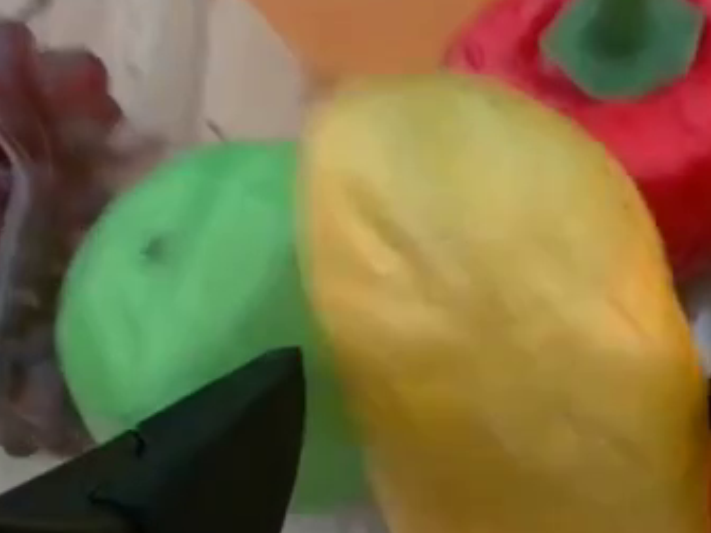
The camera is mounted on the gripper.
the depth move for the red pepper at <669, 51> to reach the yellow fruit at <498, 337>, relative to the camera, is closer
Measured against the green apple at <183, 314>, the yellow fruit at <498, 337> falls to the right in the image.
the on-screen vertical direction for getting the yellow fruit at <498, 337> to the red pepper at <669, 51> is up
The sideways direction that takes the gripper toward the red pepper at <669, 51> is right.
For the green apple at <183, 314> versus the red pepper at <669, 51> in the camera frame, the vertical direction is down.
